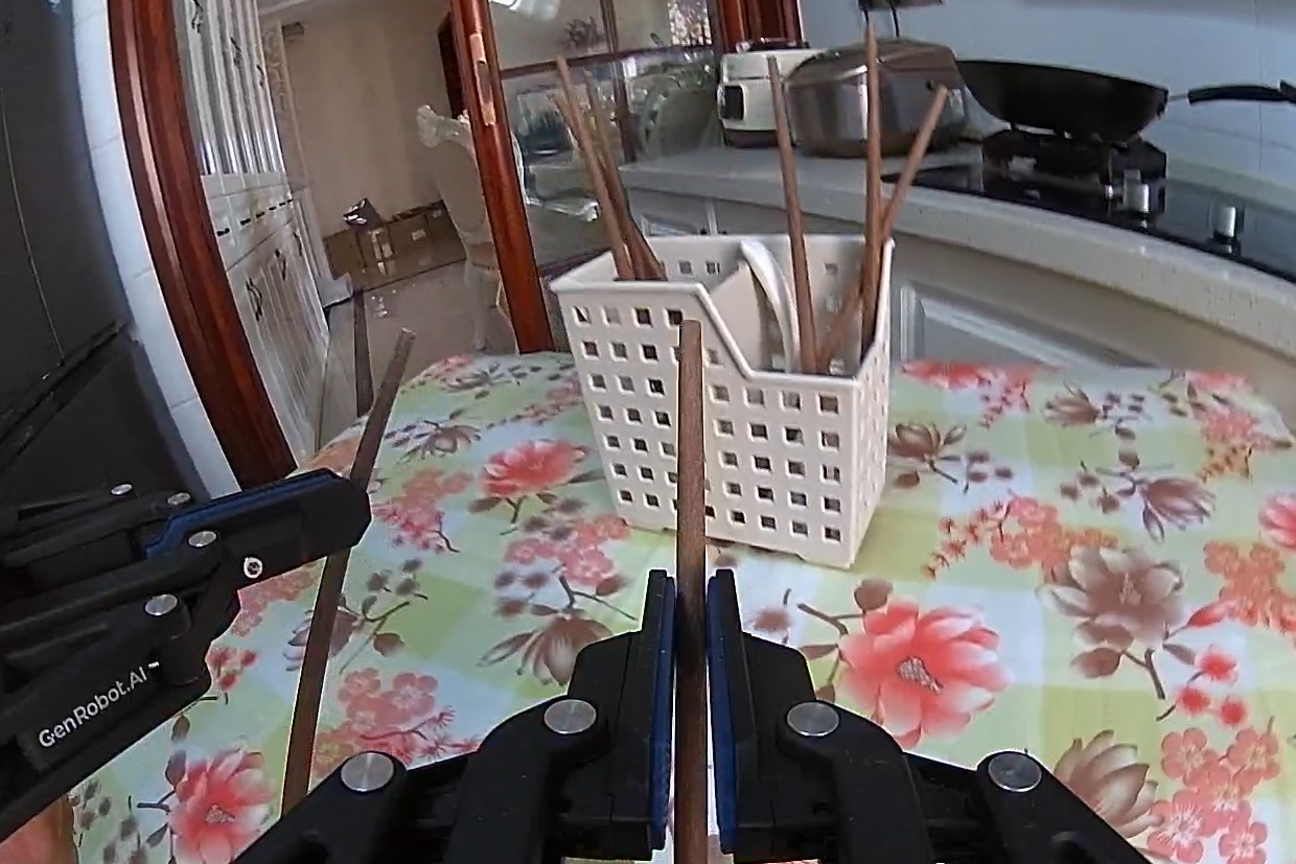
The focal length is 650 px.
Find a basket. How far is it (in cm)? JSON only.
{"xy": [797, 449], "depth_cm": 28.9}
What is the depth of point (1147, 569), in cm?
27.1
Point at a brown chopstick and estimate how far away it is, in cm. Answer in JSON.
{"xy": [797, 242], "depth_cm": 29.8}
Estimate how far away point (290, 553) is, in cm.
13.0
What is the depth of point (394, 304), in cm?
390.5
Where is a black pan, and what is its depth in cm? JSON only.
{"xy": [1093, 106], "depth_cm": 58.6}
